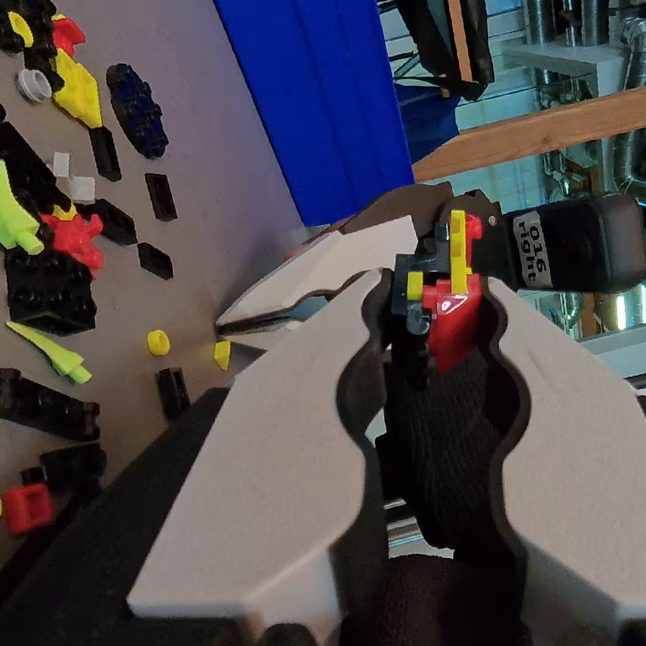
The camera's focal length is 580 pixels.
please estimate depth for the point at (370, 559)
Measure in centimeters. 7.1 centimeters
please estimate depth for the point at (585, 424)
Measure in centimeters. 8.1 centimeters
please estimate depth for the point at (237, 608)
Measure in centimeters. 6.6 centimeters
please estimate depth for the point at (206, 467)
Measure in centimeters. 8.5 centimeters
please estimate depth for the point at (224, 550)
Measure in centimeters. 7.3 centimeters
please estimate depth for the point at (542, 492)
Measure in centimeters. 7.2 centimeters
